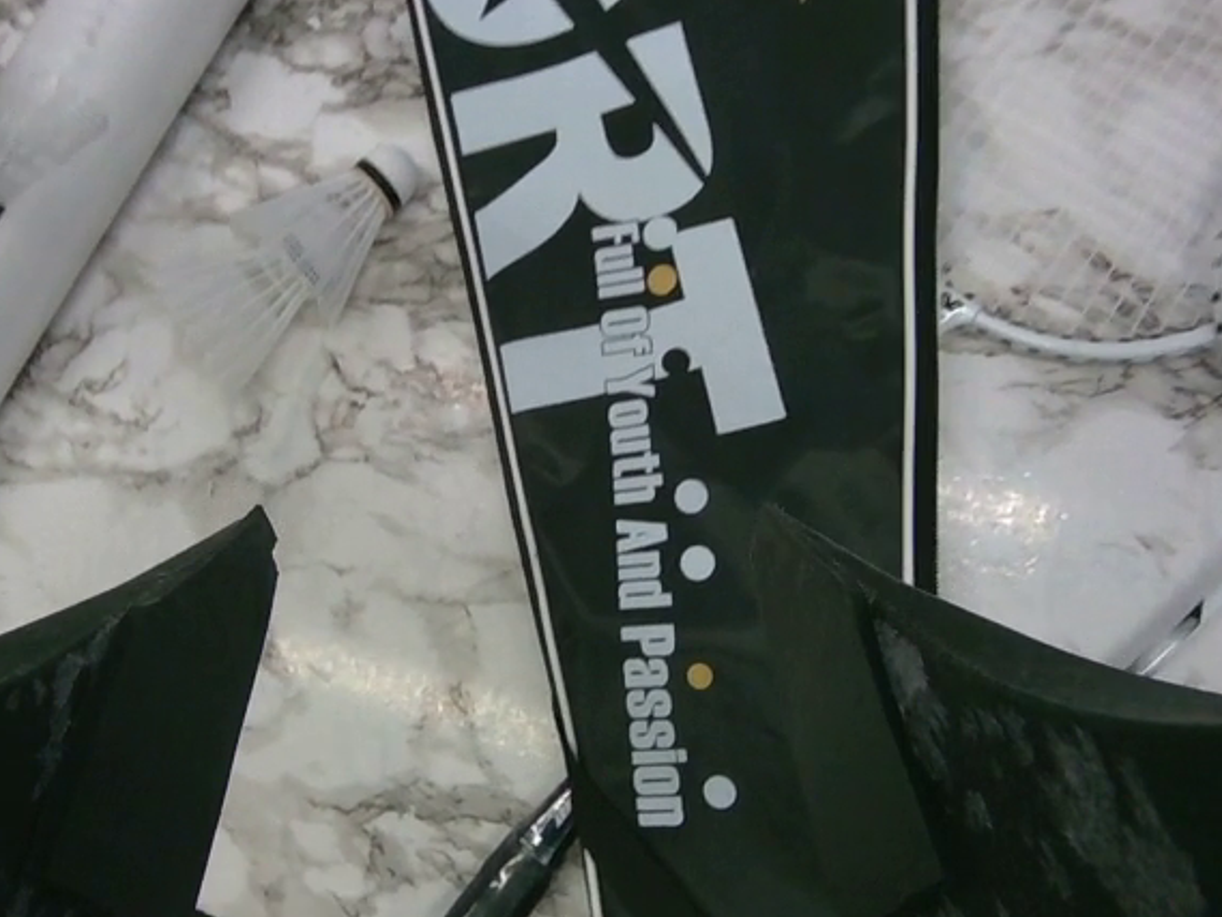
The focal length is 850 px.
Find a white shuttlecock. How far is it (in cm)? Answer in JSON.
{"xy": [297, 250], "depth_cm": 34.5}
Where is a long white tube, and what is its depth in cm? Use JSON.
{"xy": [93, 89], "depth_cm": 35.5}
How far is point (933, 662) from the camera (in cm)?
8.1
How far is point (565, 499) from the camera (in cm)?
32.1
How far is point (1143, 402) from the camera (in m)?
0.30
